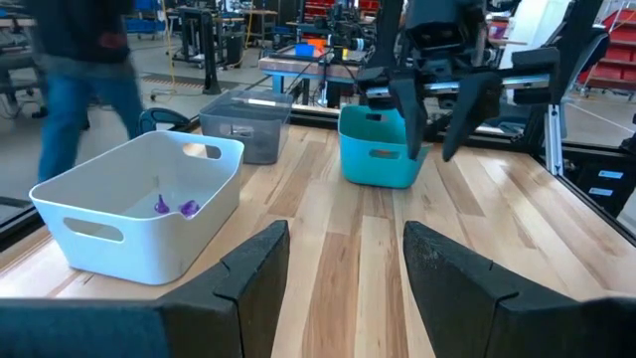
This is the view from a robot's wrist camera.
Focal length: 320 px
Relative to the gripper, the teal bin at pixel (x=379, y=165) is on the right.
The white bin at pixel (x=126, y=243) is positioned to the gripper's left.
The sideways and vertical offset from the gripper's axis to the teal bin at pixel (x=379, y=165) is 7.8 cm right and 8.9 cm down.
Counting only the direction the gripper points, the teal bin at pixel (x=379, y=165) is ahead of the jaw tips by 37.4 cm.
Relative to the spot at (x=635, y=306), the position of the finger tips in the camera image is higher.
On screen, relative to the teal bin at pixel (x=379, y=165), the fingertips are lower.
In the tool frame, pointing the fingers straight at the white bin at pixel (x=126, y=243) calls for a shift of 17.9 cm left and 9.0 cm down.
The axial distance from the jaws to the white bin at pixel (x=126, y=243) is 14.6 cm.
